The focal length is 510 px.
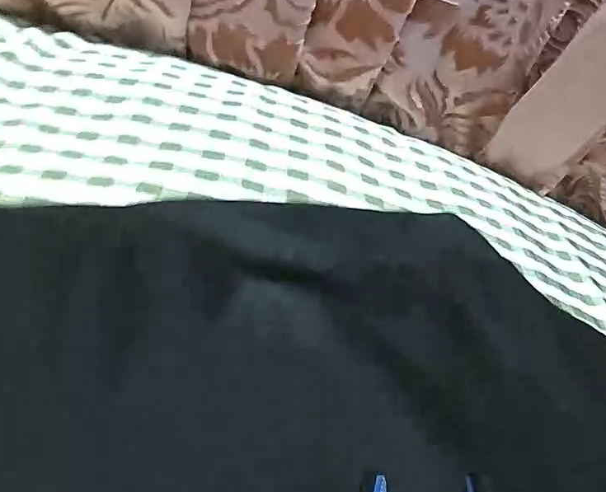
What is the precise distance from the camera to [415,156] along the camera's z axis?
438 mm

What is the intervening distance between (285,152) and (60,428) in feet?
0.821

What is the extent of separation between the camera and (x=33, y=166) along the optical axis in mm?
255

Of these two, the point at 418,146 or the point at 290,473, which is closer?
the point at 290,473

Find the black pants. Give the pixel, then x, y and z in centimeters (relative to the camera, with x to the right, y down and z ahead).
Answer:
(162, 406), at (-4.9, 5.0, 16.0)

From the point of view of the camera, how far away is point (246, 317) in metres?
0.201

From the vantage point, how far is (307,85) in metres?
0.467

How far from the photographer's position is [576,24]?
399 millimetres

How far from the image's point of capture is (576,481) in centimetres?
19.2

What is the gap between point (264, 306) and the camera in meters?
0.207

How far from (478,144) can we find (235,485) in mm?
455

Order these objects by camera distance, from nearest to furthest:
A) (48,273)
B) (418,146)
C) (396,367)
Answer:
(48,273), (396,367), (418,146)

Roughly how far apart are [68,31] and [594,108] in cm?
50.6

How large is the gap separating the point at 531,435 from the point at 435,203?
214mm

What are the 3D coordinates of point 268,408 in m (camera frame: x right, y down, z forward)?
(-0.013, 0.056, 0.174)

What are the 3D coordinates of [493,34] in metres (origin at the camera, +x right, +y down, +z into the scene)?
(0.158, -0.202, 0.415)

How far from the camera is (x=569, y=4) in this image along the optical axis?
389 mm

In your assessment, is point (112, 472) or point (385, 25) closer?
point (112, 472)
